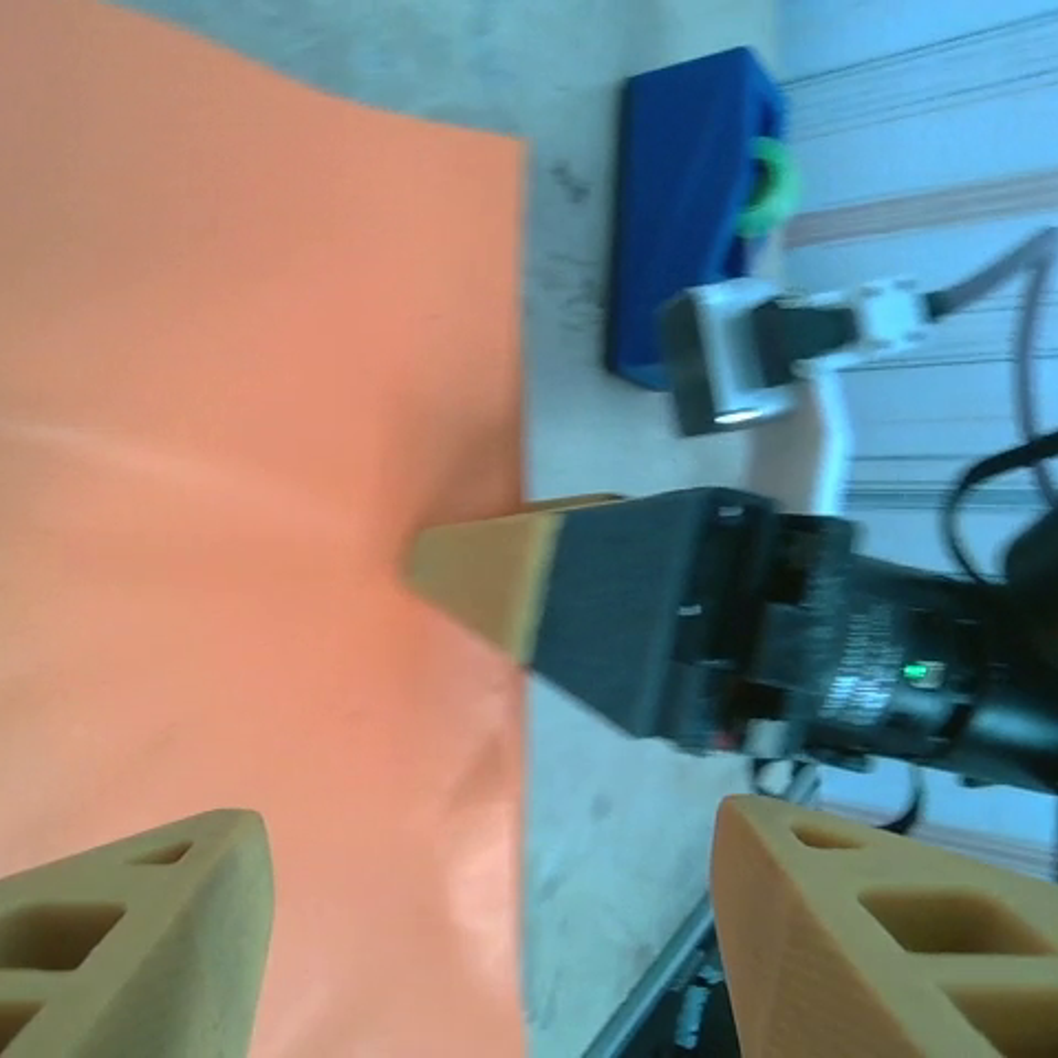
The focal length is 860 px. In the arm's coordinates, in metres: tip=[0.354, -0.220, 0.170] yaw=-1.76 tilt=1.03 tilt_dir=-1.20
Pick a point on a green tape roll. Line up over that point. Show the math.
Green tape roll: pixel (772, 208)
Going straight down, the gripper lands at: (48, 726)
Offset right in the image ≈ 0.340 m
Offset up in the image ≈ 0.194 m
Image right, in the arm's axes = (cos(yaw), sin(yaw)) = (cos(-1.76), sin(-1.76)) = (-0.188, -0.982)
Image up, in the arm's axes = (-sin(yaw), cos(yaw)) = (0.982, -0.188)
Move = offset right × image right + offset up × image up = 0.340 × (-0.188, -0.982) + 0.194 × (0.982, -0.188) = (0.127, -0.370) m
Goal = tip + move = (0.354, -0.220) + (0.127, -0.370) = (0.481, -0.590) m
Distance to move = √(0.127² + (-0.370)²) = 0.391 m
Lined up before moving (within 0.02 m)? 0.391 ≥ 0.02, so no
